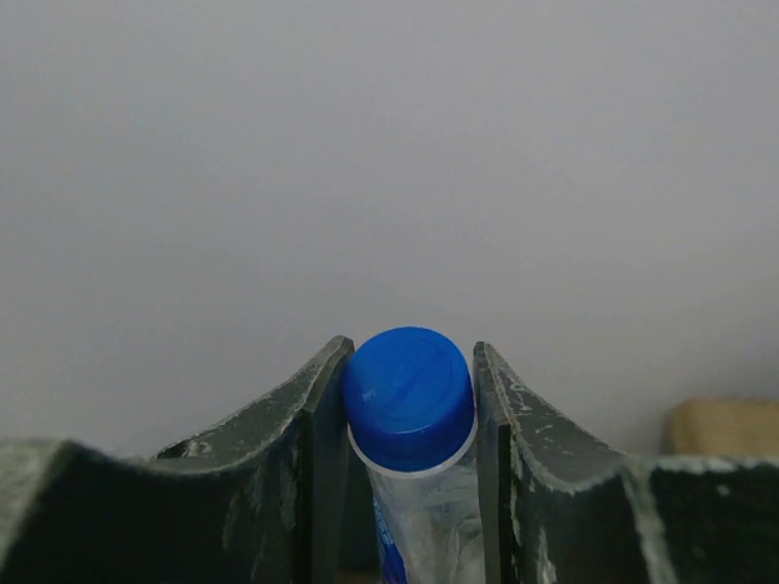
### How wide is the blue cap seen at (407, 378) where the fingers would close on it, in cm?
2.7 centimeters.

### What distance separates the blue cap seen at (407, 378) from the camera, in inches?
4.7 inches.

